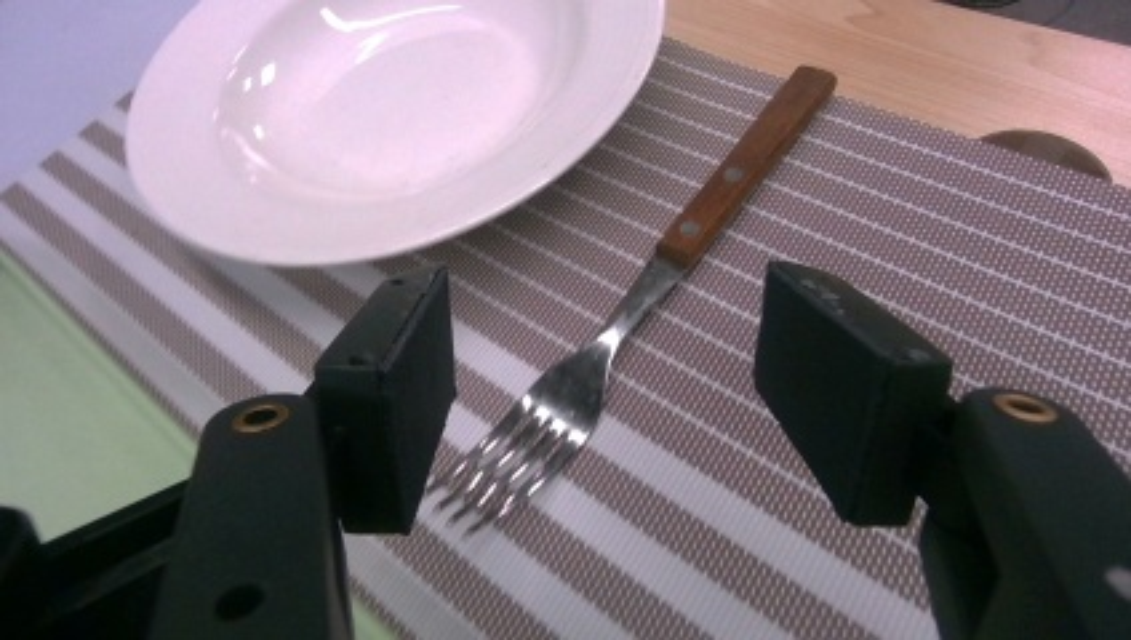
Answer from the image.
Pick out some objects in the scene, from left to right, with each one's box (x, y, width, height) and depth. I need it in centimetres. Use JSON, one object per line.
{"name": "striped placemat", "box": [0, 43, 1131, 594], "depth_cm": 15.8}
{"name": "white plate", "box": [125, 0, 539, 264], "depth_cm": 24.3}
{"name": "fork with wooden handle", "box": [427, 67, 408, 466], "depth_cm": 17.4}

